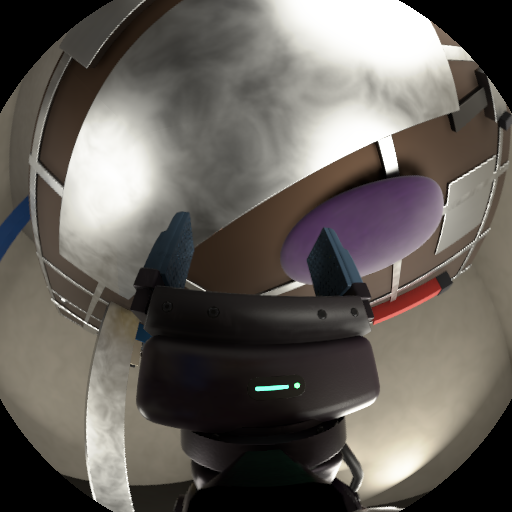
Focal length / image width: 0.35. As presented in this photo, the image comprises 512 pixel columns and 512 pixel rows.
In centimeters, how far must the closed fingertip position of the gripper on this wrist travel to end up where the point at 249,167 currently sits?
7.3

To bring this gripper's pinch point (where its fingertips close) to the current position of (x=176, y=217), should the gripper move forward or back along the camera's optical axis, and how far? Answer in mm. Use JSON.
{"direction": "back", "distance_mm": 27}

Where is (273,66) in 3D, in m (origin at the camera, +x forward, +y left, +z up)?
(0.080, -0.014, 0.148)

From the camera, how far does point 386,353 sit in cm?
162.0

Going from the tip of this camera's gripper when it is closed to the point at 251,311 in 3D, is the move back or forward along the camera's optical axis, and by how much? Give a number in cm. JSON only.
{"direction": "back", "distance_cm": 6.7}

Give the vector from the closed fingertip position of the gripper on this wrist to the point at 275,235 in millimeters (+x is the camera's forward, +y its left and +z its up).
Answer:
(115, -28, 15)

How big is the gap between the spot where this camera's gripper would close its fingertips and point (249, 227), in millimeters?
107

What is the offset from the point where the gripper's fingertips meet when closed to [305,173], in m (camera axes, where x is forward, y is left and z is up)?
(0.025, -0.049, 0.068)

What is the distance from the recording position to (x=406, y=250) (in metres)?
0.207

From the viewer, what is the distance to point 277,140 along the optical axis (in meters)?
0.132

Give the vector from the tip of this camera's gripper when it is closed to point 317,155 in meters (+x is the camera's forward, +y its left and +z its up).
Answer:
(0.010, -0.058, 0.081)

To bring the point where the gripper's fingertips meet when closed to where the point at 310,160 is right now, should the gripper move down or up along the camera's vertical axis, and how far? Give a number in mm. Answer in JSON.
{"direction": "up", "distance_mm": 77}

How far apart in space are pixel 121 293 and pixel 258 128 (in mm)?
435

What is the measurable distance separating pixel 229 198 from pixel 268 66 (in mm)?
135

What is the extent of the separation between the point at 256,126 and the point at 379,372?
2.675 metres

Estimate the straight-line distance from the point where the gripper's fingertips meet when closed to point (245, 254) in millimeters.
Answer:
144

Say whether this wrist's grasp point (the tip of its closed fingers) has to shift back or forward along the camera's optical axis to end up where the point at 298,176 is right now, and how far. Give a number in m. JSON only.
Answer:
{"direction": "forward", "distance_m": 0.028}

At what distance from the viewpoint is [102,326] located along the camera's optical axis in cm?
35.6

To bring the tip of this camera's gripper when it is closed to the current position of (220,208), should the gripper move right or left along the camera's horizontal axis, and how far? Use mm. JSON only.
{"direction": "left", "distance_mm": 38}

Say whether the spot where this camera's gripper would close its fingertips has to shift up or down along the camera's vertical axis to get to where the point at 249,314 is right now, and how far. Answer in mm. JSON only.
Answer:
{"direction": "down", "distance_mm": 35}
